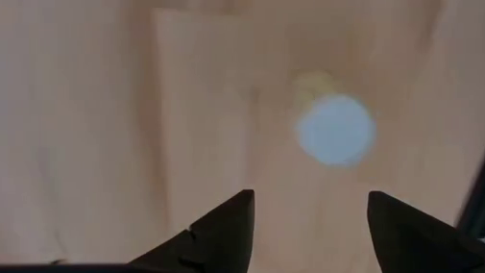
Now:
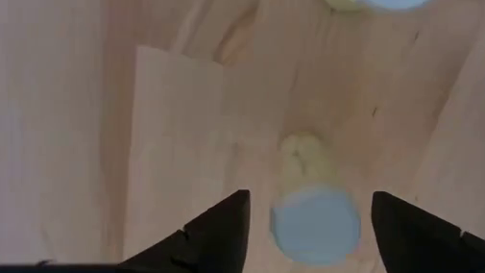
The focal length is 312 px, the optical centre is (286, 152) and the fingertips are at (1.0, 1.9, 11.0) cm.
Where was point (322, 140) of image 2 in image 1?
[329, 75]
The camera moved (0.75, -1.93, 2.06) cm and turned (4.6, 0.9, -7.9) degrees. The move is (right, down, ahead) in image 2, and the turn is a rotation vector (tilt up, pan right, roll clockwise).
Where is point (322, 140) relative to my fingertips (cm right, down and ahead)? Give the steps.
In image 1: (329, 75)
Lens distortion: small
With the camera's turn undone = (329, 75) rotated by (-4.6, -0.9, 7.9) degrees = (332, 107)
Disparity in y = 107 - 140 = -33 px
Pixels from centre = 107 - 152 = -45 px
Depth = (focal length * move down - pixels from centre * move ahead) / disparity = (312 * (-1.93) - (-45) * 2.06) / (-33) = (-602.16 - (-92.7)) / (-33) = -509.46 / (-33) = 15.4 cm
Right of the camera = (x - centre x) * depth / focal length = (322 - 286) * 15.4 / 312 = 1.8 cm
Down from the camera = (y - centre y) * depth / focal length = (140 - 152) * 15.4 / 312 = -0.6 cm
From the fingertips = (right, down, depth) - fingertips = (1.8, -0.6, 15.4) - (1.0, 1.9, 11.0) = (0.8, -2.5, 4.4) cm
Would closing now pinch that exact spot? no
